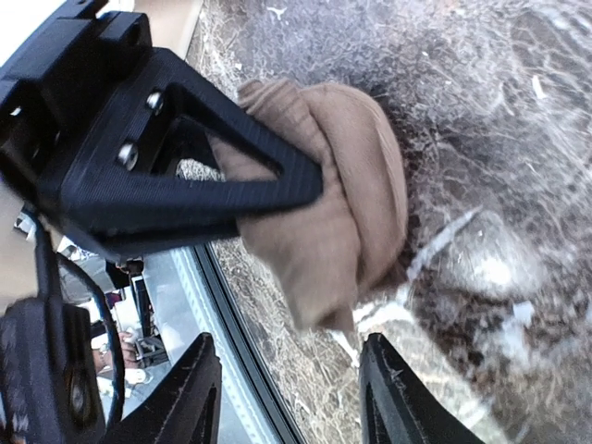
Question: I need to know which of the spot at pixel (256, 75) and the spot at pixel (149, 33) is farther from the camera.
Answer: The spot at pixel (256, 75).

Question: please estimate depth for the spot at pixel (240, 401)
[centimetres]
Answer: Approximately 27cm.

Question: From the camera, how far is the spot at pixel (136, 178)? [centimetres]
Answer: Approximately 8cm.

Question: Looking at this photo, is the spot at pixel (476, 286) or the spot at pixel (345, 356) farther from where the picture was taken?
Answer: The spot at pixel (345, 356).

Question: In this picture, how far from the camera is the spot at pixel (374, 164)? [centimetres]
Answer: Approximately 9cm.

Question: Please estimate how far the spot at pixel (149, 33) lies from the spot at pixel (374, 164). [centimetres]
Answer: Approximately 9cm.

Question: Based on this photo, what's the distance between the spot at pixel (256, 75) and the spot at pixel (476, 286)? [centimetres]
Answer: Approximately 14cm.

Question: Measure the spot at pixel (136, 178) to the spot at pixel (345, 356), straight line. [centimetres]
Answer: Approximately 11cm.

